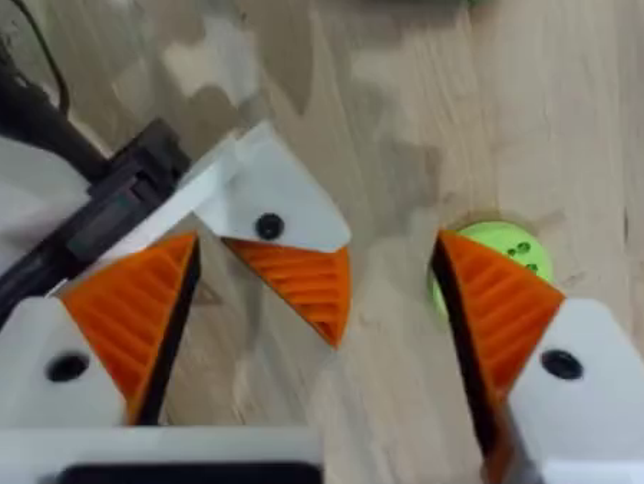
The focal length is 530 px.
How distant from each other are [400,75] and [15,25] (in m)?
0.244

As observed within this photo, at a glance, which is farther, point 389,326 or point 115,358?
point 389,326

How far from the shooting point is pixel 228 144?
186 mm

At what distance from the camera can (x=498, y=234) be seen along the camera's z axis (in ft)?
1.240

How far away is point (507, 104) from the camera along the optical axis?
0.359 meters

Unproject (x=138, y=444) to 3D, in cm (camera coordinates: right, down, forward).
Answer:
(-3.4, 3.7, 9.6)

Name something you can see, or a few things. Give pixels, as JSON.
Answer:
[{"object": "green disc", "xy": [511, 250]}]

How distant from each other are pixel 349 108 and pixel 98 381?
0.276 meters

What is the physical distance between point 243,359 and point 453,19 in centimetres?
29.7

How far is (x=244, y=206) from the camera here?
191mm

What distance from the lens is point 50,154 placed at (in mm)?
169

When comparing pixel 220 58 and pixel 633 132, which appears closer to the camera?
pixel 220 58

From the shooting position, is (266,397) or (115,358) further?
(266,397)

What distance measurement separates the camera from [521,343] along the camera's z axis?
0.431ft

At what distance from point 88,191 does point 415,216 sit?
0.859ft

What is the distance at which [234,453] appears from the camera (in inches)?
3.72

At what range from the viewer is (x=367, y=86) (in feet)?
1.138

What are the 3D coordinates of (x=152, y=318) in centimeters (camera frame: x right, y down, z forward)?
(-4.6, 2.1, 14.1)
